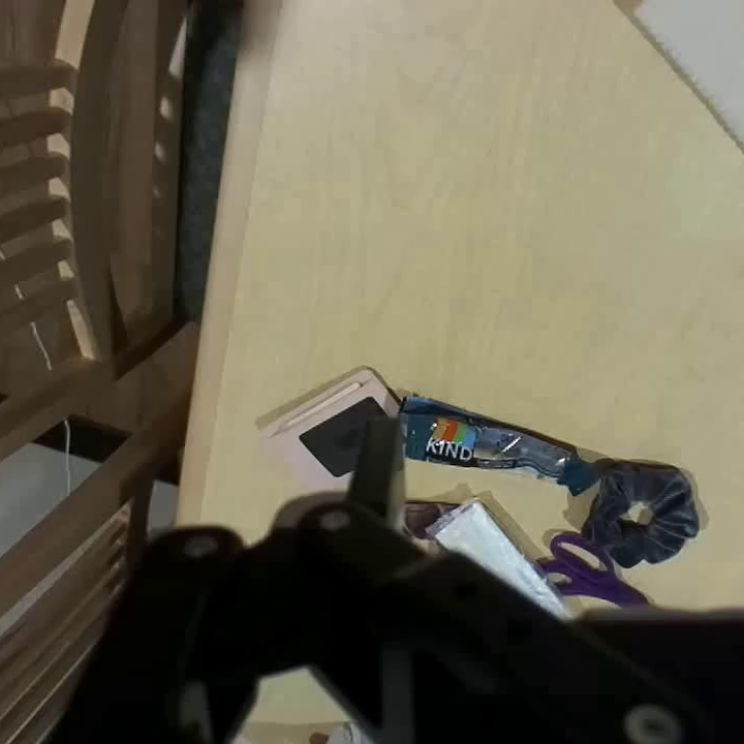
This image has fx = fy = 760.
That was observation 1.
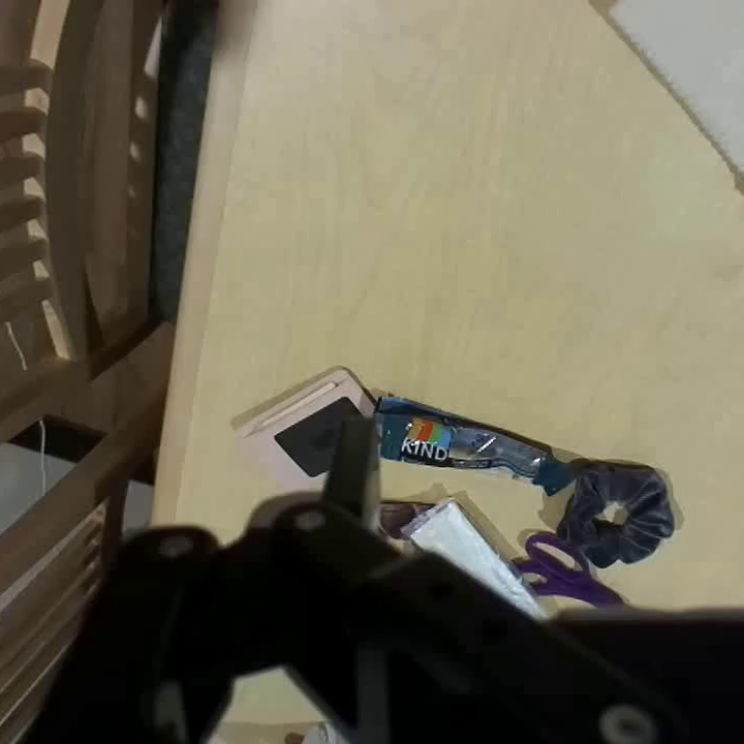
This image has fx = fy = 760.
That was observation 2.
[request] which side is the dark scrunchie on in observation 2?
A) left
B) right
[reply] B)
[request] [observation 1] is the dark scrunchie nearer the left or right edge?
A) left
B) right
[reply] B)
